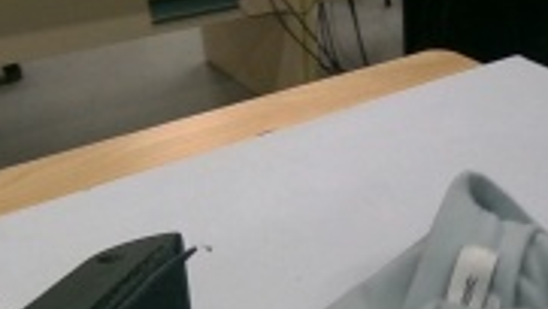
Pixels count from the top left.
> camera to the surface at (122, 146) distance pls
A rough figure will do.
0.5 meters
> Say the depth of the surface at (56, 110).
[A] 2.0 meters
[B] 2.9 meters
A
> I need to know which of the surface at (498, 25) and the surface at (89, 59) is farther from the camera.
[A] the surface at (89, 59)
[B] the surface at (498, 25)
A
